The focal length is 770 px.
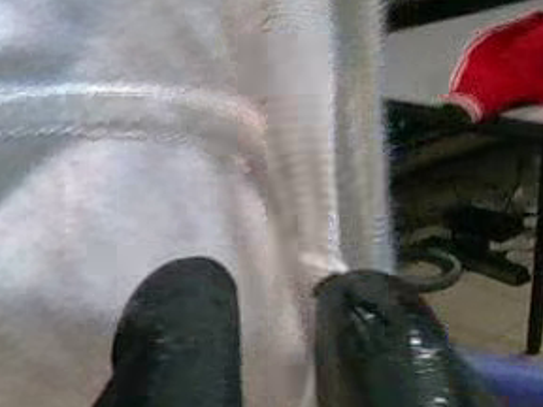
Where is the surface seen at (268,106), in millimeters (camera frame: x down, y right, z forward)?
(-13, -1, 104)

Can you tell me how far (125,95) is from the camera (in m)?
0.12

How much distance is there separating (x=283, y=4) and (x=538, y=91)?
2.265 feet

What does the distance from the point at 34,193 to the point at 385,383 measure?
0.239ft

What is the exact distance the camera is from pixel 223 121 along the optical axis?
115 mm

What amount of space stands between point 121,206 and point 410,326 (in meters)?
0.06

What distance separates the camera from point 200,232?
0.381 feet

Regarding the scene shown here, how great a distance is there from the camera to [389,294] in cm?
9.0

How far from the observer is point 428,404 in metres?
0.07

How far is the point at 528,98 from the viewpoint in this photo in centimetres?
74.7

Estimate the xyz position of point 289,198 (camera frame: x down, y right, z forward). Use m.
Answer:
(0.000, 0.002, 0.102)

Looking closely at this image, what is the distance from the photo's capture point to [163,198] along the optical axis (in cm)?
11.8

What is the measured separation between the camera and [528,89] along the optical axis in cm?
74.2

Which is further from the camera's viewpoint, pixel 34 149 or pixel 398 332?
pixel 34 149

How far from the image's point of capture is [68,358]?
0.12 m

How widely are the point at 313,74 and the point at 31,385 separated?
68mm

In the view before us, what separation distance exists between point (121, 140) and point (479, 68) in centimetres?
72.5

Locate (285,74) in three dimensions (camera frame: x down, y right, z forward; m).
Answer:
(-0.017, 0.002, 0.103)

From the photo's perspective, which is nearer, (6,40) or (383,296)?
(383,296)
